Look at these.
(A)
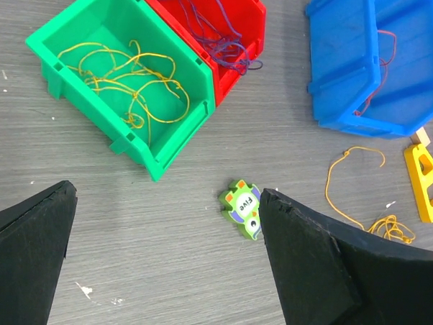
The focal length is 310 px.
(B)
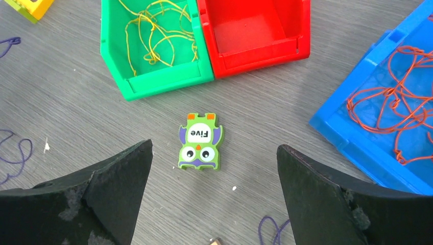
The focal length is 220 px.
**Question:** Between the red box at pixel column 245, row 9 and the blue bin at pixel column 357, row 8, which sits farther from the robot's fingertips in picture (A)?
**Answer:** the blue bin

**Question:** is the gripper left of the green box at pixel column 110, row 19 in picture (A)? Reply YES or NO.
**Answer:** NO

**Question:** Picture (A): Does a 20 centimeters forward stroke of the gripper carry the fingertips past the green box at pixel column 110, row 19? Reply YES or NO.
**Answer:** NO

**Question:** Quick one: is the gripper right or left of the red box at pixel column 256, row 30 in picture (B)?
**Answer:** left

